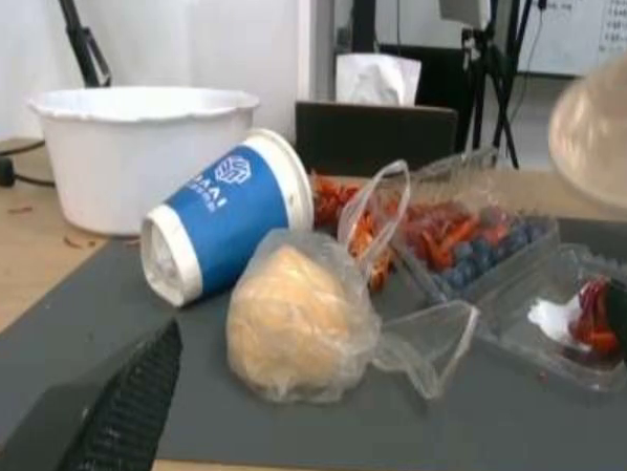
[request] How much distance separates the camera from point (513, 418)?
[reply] around 27.9 centimetres
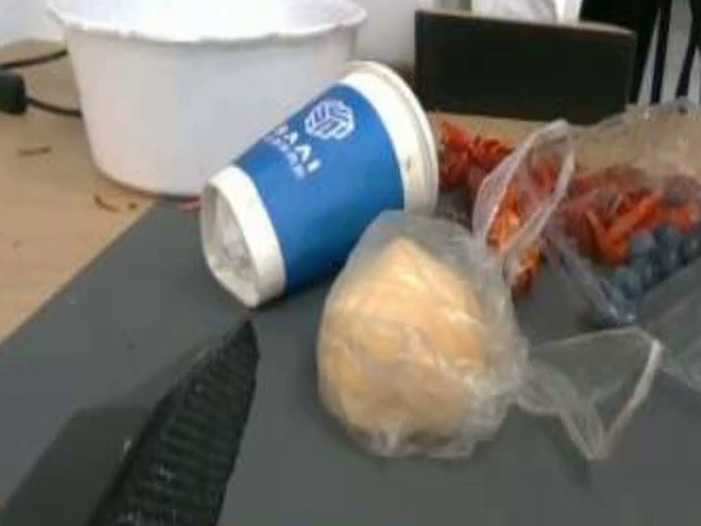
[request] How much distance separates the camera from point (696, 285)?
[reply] around 37.2 centimetres
